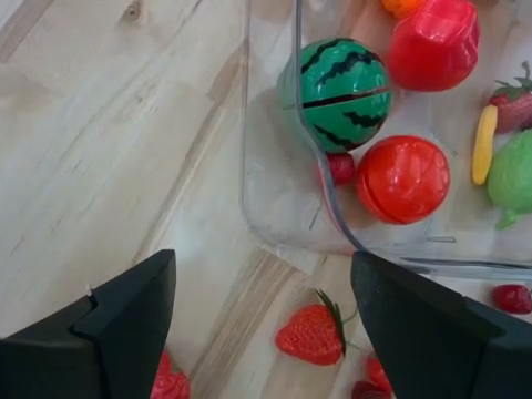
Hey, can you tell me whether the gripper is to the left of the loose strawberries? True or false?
true
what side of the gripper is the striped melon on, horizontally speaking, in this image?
right
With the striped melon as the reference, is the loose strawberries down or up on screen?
down
